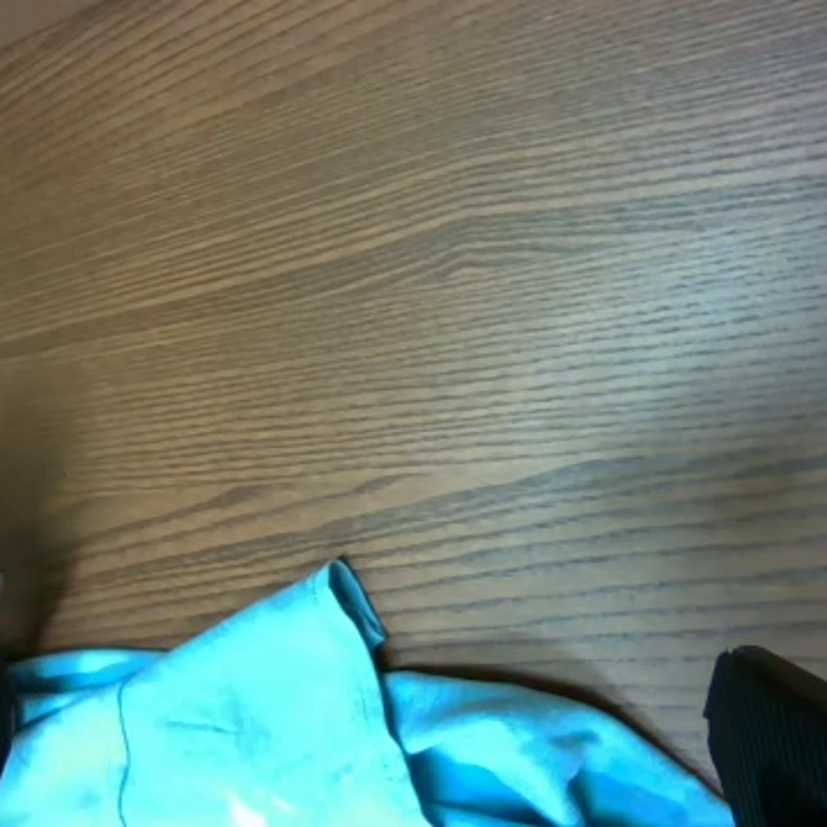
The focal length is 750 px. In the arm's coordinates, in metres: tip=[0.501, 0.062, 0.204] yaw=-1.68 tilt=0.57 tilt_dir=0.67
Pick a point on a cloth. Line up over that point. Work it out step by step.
Cloth: pixel (240, 731)
Where the gripper would land: (585, 486)
Gap right in the picture ≈ -0.144 m
Gap up in the picture ≈ -0.117 m
Picture right, in the arm's axes = (cos(yaw), sin(yaw)) = (cos(-1.68), sin(-1.68)) = (-0.109, -0.994)
Picture up, in the arm's axes = (-sin(yaw), cos(yaw)) = (0.994, -0.109)
Move = gap right × picture right + gap up × picture up = -0.144 × (-0.109, -0.994) + (-0.117) × (0.994, -0.109) = (-0.101, 0.156) m
Goal = tip + move = (0.501, 0.062) + (-0.101, 0.156) = (0.400, 0.218) m
Length of the move = √((-0.101)² + 0.156²) = 0.186 m
Lined up before moving (within 0.02 m)? 0.186 ≥ 0.02, so no
